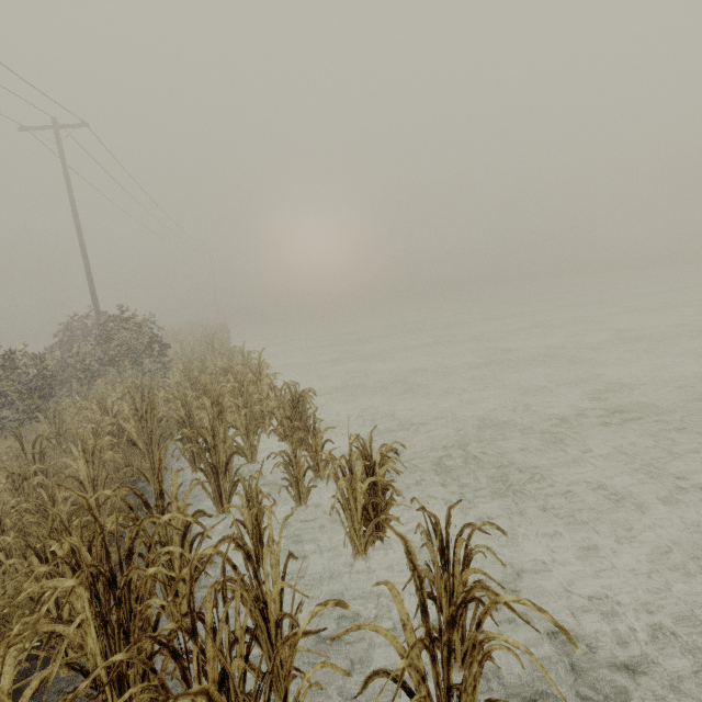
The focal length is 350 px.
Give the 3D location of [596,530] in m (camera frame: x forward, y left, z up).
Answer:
(4.20, -2.93, -2.14)

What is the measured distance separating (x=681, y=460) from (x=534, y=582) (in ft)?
11.8

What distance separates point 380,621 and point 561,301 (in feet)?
97.5

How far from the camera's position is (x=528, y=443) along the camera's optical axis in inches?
252

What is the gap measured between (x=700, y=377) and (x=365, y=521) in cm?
913

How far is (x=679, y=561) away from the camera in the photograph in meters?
3.64

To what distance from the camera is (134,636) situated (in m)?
2.31

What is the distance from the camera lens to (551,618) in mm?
1540

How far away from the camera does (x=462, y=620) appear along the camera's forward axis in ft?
8.73

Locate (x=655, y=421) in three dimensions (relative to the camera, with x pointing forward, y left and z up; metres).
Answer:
(6.55, -5.68, -1.32)

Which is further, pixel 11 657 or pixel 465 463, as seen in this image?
pixel 465 463

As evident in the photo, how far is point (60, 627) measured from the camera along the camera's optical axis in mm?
2213

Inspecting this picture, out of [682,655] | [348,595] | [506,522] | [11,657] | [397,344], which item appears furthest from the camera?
[397,344]

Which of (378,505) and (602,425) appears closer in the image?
(378,505)

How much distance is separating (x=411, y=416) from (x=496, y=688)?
5842 millimetres

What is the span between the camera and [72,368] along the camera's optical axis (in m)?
13.5

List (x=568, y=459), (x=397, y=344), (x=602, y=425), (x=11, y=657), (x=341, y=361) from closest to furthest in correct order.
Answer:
1. (x=11, y=657)
2. (x=568, y=459)
3. (x=602, y=425)
4. (x=341, y=361)
5. (x=397, y=344)

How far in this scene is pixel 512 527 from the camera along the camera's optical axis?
14.5ft

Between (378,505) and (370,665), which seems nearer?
(370,665)

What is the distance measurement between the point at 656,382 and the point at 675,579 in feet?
21.8

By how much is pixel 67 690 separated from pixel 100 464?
2709 millimetres

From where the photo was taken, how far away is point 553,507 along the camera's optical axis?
468cm

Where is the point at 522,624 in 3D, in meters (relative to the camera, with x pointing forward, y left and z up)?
(3.21, -1.57, -2.51)
